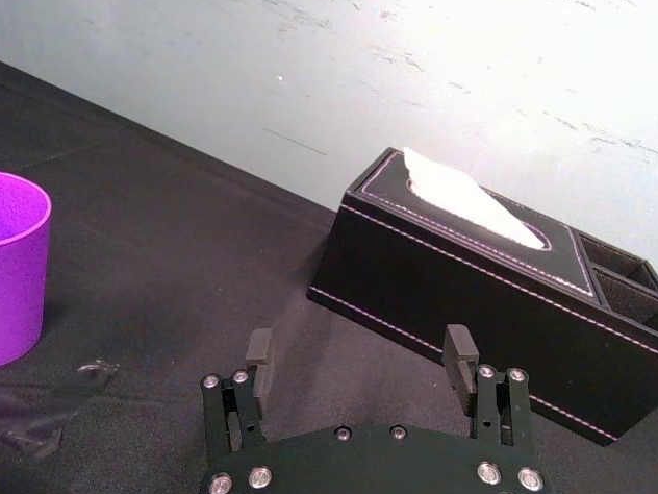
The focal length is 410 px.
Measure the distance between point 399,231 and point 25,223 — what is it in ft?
0.678

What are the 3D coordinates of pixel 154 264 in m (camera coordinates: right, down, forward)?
(-0.126, 0.012, 0.296)

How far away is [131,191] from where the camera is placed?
36.1cm

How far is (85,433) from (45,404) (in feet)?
0.083

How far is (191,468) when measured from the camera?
0.629ft

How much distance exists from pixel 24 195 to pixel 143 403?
11.9 cm

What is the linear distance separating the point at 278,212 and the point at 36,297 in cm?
23.7

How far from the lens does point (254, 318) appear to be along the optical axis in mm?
283

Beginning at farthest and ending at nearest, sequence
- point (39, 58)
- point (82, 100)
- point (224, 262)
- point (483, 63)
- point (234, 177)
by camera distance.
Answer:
1. point (39, 58)
2. point (483, 63)
3. point (82, 100)
4. point (234, 177)
5. point (224, 262)

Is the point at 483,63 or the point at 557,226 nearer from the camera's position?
the point at 557,226

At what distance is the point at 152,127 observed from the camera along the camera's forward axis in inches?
31.38

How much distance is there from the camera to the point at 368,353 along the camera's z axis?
28.8 centimetres

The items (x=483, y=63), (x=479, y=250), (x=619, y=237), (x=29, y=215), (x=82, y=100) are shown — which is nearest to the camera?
(x=29, y=215)

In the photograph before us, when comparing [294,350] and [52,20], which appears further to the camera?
[52,20]

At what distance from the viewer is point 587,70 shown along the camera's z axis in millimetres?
520

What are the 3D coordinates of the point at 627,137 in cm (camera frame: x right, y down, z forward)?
(39.6, -14.6, 53.8)

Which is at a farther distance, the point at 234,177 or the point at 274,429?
the point at 234,177

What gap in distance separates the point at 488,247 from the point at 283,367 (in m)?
0.152

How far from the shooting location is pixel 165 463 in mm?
190

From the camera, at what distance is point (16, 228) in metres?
0.210

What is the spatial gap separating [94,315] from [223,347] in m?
0.079

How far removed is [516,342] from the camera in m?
0.269

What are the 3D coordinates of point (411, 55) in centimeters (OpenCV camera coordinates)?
(11.8, -27.2, 58.4)
